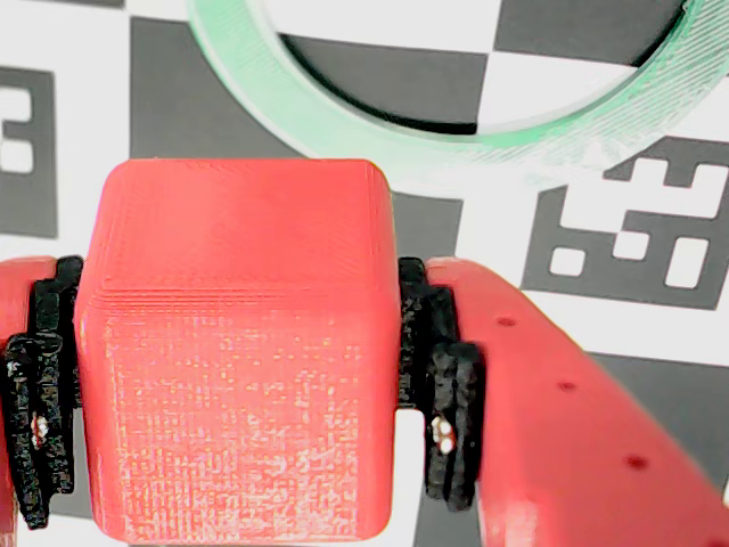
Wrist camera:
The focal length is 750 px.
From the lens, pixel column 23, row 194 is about 23.4 cm away.
